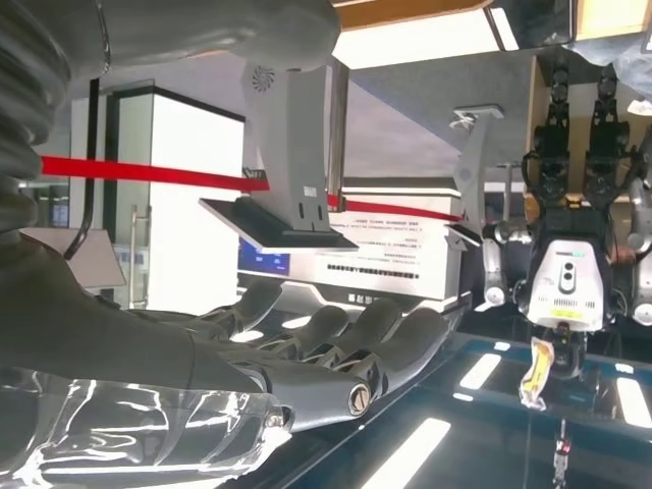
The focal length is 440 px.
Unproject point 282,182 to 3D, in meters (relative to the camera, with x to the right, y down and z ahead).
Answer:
(-0.128, -0.183, 1.314)

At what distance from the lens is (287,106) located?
1.286m

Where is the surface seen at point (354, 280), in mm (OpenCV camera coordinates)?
(533, 681, 8234)

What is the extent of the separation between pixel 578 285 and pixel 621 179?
482mm

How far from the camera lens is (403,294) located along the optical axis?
25.495 ft

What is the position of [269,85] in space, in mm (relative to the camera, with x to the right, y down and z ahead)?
(-166, -470, 1301)

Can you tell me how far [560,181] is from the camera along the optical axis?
1.836 meters

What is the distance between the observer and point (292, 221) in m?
1.307

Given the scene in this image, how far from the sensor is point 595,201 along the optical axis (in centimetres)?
180.0

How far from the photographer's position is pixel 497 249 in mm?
2084

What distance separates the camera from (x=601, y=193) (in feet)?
5.844

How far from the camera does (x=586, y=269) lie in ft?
5.634

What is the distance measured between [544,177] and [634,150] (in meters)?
0.351

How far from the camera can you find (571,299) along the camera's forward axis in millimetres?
1766
